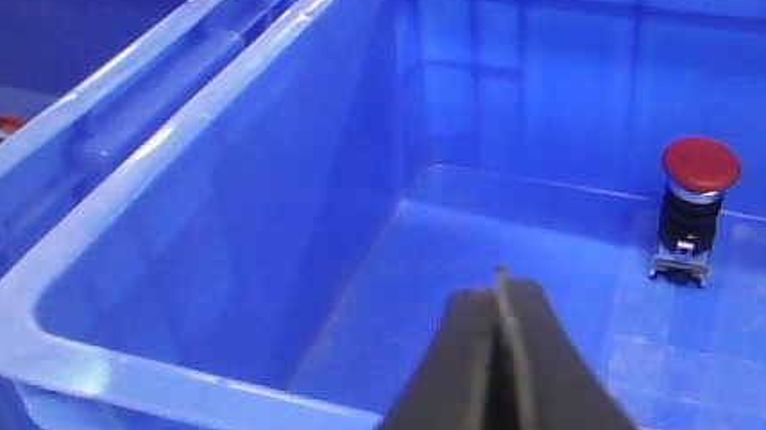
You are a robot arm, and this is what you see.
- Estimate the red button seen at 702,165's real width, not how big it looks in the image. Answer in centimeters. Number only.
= 3.7
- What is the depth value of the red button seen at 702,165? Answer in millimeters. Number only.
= 423
